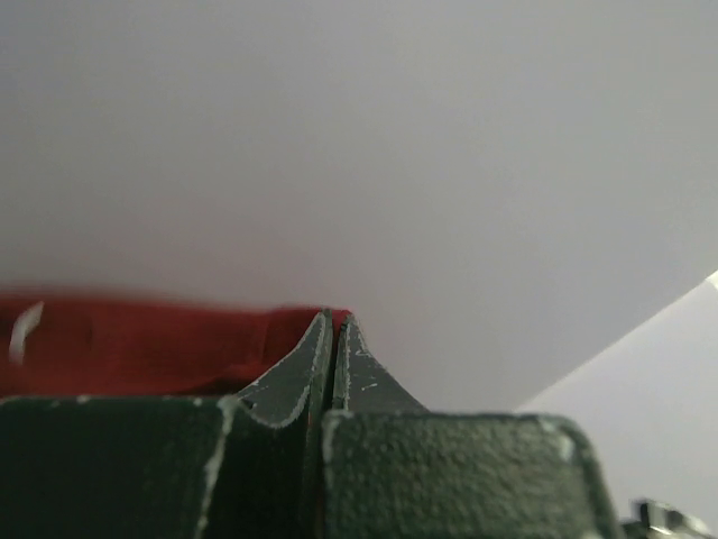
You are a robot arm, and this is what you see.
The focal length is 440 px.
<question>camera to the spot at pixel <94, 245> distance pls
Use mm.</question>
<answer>432</answer>
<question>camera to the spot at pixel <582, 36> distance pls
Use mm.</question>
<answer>440</answer>
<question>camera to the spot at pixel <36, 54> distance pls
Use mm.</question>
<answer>321</answer>
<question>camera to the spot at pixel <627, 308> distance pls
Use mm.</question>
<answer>864</answer>
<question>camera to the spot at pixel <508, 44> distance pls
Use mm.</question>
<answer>425</answer>
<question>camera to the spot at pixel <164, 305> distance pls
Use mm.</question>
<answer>508</answer>
